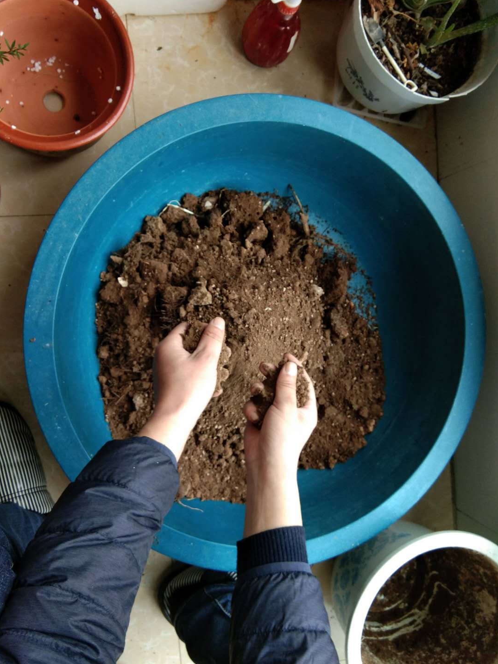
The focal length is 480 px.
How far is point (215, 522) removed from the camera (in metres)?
1.00

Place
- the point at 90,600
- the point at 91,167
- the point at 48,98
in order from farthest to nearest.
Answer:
the point at 48,98 > the point at 91,167 > the point at 90,600

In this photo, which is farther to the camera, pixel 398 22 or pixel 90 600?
pixel 398 22

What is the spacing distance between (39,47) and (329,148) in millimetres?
643

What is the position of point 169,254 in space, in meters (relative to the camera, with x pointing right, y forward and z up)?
(-0.17, 1.00, 0.16)

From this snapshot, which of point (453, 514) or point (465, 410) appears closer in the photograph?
point (465, 410)

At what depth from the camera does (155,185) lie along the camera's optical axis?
1025mm

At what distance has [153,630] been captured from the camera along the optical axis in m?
1.16

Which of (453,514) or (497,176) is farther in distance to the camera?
(453,514)

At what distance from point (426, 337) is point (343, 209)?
0.35 meters

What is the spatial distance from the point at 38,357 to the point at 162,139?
1.53ft

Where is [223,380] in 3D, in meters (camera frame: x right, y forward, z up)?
(-0.05, 0.91, -0.09)

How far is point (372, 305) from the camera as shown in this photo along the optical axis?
113 centimetres

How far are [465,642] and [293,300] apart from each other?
792mm

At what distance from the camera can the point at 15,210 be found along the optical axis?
110cm

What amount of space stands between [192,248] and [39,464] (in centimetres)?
60

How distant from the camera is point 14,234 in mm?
1100

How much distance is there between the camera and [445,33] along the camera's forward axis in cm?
94

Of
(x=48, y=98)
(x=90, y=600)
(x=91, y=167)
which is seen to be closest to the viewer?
(x=90, y=600)

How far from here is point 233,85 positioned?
1152 millimetres

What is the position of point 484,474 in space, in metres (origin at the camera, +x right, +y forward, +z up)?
(0.53, 1.09, -0.32)

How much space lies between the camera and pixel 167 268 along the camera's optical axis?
0.99 m

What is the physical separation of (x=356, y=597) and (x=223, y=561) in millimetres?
268
